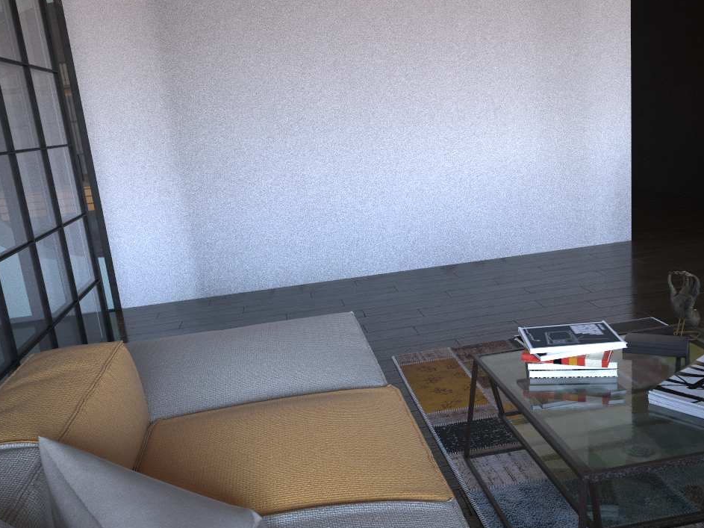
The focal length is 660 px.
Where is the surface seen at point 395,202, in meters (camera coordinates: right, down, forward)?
(0.32, -0.45, 4.92)

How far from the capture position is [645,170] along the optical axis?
299 inches

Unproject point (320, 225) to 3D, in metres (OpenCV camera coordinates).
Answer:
(-0.23, -0.28, 4.88)

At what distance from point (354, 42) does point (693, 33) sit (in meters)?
3.87

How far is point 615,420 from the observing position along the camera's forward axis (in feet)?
5.33

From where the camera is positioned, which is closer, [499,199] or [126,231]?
[126,231]

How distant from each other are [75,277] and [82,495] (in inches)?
94.9

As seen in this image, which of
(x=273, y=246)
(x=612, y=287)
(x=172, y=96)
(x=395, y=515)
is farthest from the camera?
(x=273, y=246)

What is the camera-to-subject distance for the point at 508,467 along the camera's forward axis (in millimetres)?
2197

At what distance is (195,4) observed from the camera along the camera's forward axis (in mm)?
4461

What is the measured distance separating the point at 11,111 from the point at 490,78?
3239 mm

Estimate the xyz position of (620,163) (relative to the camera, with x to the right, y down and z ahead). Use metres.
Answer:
(2.07, -0.77, 5.10)

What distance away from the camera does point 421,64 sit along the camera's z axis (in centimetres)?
474

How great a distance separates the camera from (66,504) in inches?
44.3

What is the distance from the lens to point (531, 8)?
4760 millimetres

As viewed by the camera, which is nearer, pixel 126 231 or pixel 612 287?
pixel 612 287

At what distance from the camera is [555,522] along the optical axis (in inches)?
74.4

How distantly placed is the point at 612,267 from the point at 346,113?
2.14 meters

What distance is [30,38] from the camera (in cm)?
318

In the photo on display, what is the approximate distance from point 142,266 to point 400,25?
2505 millimetres

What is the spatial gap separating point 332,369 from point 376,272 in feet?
9.14

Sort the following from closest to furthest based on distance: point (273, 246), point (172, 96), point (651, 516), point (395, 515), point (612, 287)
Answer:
1. point (395, 515)
2. point (651, 516)
3. point (612, 287)
4. point (172, 96)
5. point (273, 246)

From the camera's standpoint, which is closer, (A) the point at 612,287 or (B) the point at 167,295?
(A) the point at 612,287
